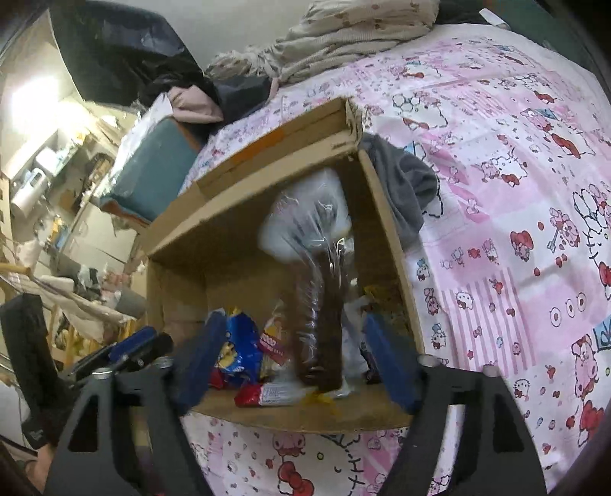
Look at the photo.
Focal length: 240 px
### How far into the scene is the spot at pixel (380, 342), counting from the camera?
8.6 cm

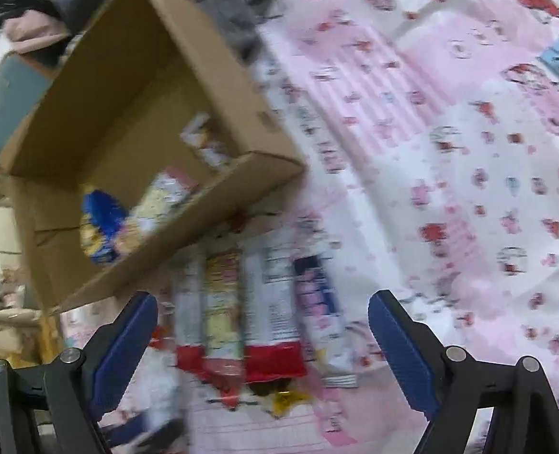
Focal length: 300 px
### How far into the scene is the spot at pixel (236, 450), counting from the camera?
19.3 cm

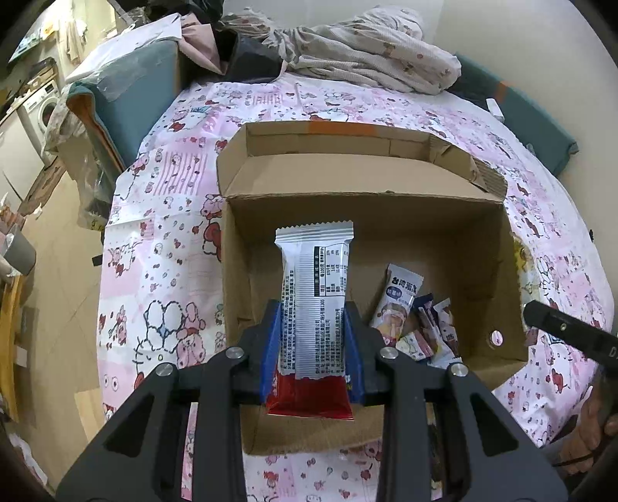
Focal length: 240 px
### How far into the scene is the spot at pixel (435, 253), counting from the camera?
27.7 cm

